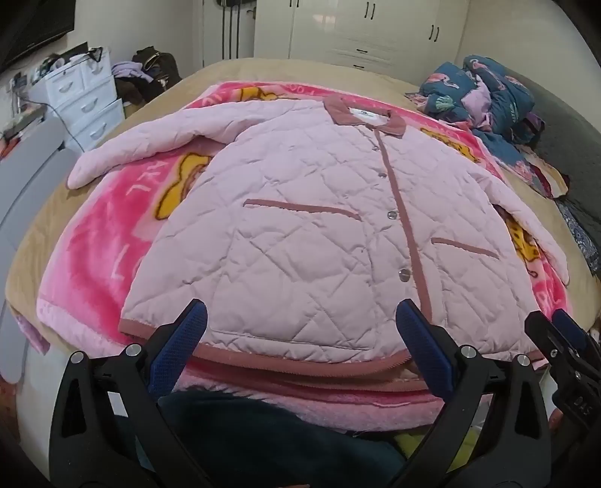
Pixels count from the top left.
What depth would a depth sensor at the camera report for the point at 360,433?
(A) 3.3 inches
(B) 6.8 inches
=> B
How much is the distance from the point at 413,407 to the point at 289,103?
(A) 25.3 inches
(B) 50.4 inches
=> A
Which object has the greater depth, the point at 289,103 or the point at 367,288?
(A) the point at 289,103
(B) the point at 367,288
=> A
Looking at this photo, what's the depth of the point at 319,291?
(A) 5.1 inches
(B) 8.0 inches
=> B
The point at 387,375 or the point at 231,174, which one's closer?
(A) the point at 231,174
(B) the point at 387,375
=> B
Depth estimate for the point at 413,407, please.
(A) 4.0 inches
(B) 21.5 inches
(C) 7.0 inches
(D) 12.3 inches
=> C
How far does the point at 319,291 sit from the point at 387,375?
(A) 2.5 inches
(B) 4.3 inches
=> B
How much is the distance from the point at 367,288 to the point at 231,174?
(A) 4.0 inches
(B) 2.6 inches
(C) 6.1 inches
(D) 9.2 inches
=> D
